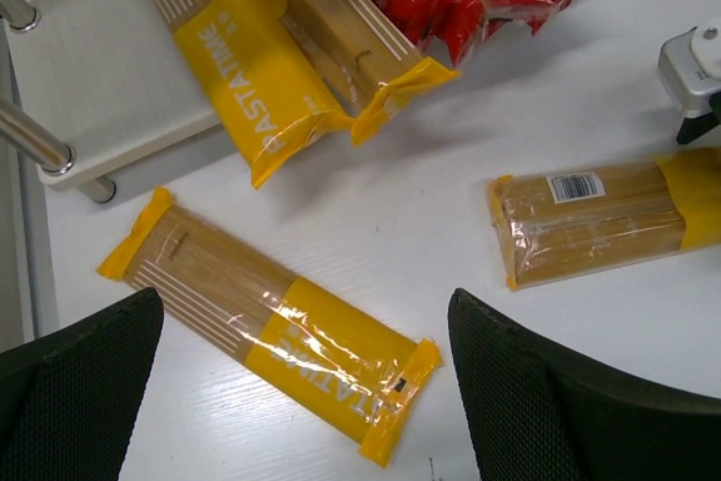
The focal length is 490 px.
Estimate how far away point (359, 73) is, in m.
0.339
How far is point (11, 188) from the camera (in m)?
0.489
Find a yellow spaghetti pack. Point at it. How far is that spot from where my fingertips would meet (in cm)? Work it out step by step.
Where the fingertips would meet: pixel (301, 296), depth ≈ 14.9 cm
Yellow spaghetti pack: pixel (353, 371), depth ≈ 35.8 cm
Forward = object depth - fingertip depth = 35.8 - 14.9 = 20.9 cm
Right of the fingertips ≈ 2.9 cm
Down from the fingertips ≈ 7.8 cm
Distance = sqrt(forward^2 + right^2 + down^2) = sqrt(20.9^2 + 2.9^2 + 7.8^2) = 22.5 cm
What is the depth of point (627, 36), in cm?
44.3
